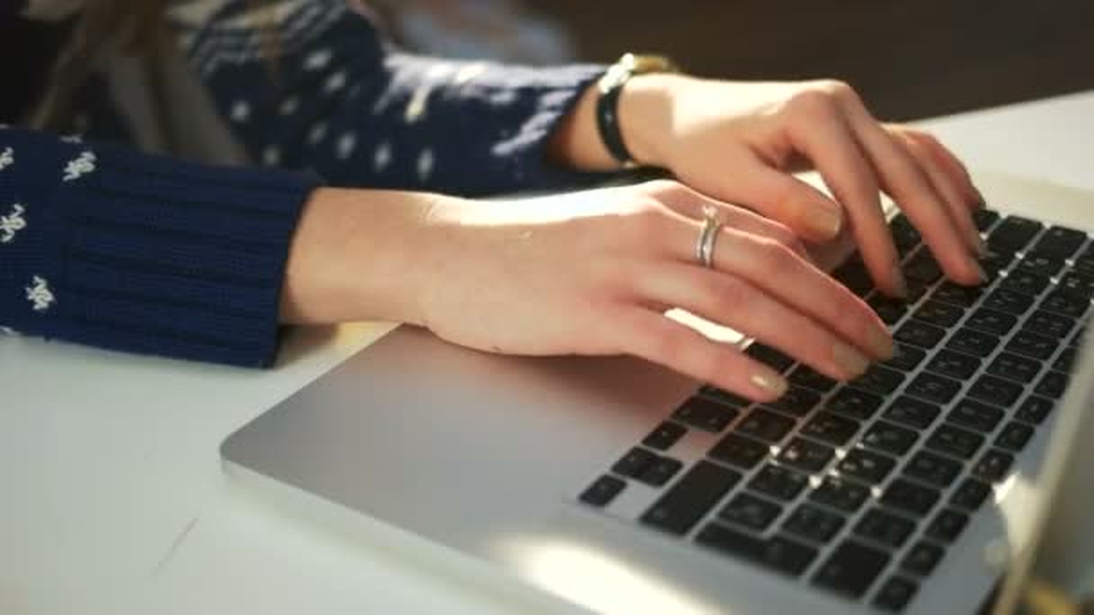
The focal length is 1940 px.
[request] How far away does the watch sit from the point where this was shot?
A) 462 mm B) 147 mm C) 817 mm D) 261 mm
[reply] C)
[request] Give the depth of the surface at (1004, 268) relative to the camera.
A) 714 mm B) 1393 mm
[reply] A)
[request] how far is it the surface at (349, 175) to the watch at (612, 99)
A) 62 mm B) 208 mm C) 140 mm D) 93 mm
[reply] C)
[request] Tell which is farther away: the surface at (349, 175) or the surface at (519, 423).
A) the surface at (519, 423) B) the surface at (349, 175)
[reply] B)
[request] Distance from the surface at (519, 423) to the surface at (44, 294)?
A) 492 mm B) 187 mm C) 303 mm
[reply] B)
